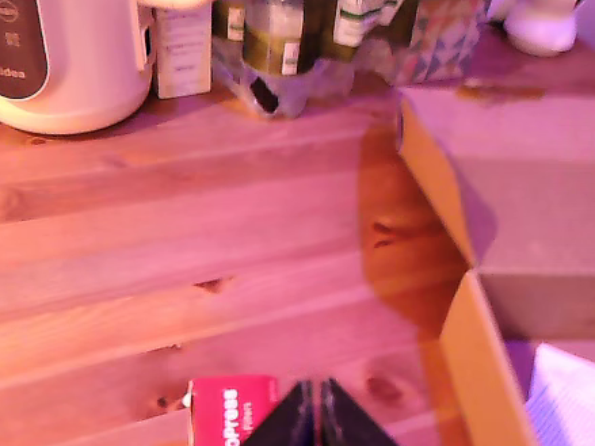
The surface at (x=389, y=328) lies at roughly 408 mm from the camera.
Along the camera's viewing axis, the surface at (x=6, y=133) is 521 mm out.
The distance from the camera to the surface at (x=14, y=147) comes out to 508 mm.
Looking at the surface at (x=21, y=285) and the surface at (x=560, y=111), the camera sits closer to the surface at (x=21, y=285).
